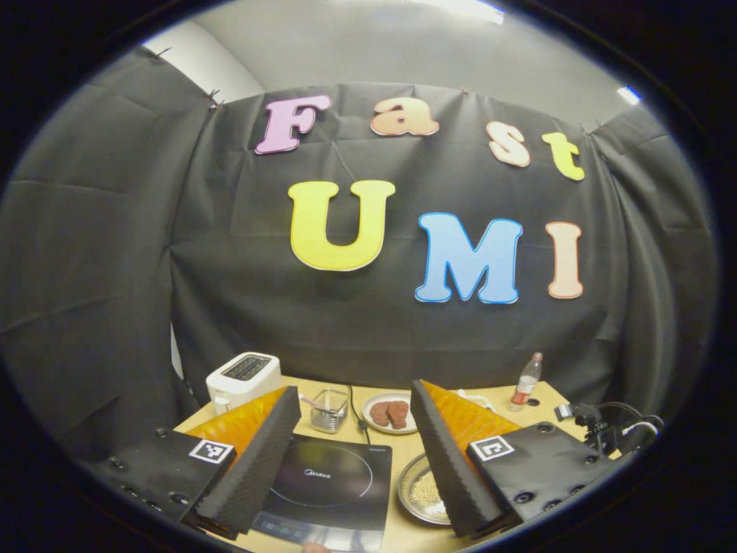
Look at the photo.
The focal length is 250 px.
How far are the spot at pixel (454,357) and the spot at pixel (487,229) from each other? (Unit: cm) ~51.9 centimetres
Please report the distance between the lens and the spot at pixel (226,395). (Unit: cm) ~46.6 centimetres
Give me the range from the camera to the spot at pixel (454,357). (Unit: cm) ~80.1 centimetres
ok so the spot at pixel (340,396) and the spot at pixel (487,229), which one is further away from the camera in this shot The spot at pixel (487,229)
